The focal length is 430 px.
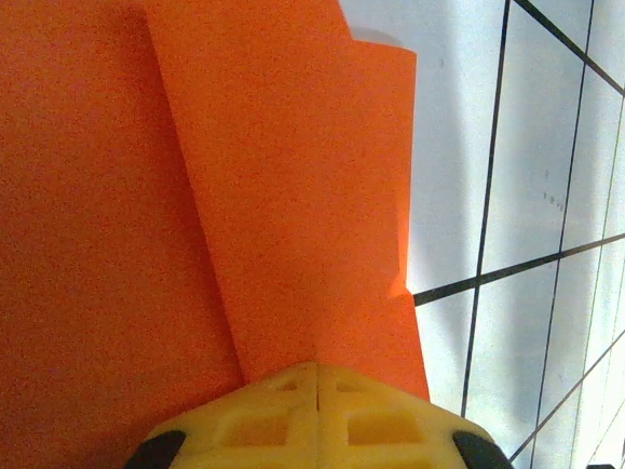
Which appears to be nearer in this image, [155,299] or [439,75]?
[155,299]

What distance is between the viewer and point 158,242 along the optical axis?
0.067 meters

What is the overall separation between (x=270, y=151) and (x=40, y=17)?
0.124 ft

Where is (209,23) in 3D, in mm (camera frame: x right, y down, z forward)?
(-16, -33, 66)

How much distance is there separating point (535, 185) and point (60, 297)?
0.612ft

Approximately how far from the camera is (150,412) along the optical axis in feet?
0.230

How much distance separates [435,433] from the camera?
0.210 ft

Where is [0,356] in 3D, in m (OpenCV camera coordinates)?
(-0.040, 0.016, 0.054)

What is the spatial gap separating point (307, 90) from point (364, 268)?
0.140 feet

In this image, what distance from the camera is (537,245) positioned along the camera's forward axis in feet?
0.648

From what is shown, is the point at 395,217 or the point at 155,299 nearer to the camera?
the point at 155,299

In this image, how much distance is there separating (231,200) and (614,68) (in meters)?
0.286

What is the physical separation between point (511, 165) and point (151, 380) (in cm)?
14.7

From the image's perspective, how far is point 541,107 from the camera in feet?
0.584

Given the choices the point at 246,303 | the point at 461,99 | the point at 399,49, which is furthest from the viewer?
the point at 461,99

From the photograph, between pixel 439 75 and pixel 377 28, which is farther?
pixel 439 75

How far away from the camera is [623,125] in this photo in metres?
0.295

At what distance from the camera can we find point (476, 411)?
0.567 feet

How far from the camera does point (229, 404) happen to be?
0.238 feet

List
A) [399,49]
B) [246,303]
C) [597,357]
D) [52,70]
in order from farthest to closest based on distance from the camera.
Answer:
[597,357] → [399,49] → [246,303] → [52,70]

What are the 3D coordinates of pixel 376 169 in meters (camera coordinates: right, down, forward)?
(0.015, -0.015, 0.099)

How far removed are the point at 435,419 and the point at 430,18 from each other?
97 millimetres

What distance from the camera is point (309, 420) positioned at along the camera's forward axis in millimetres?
68
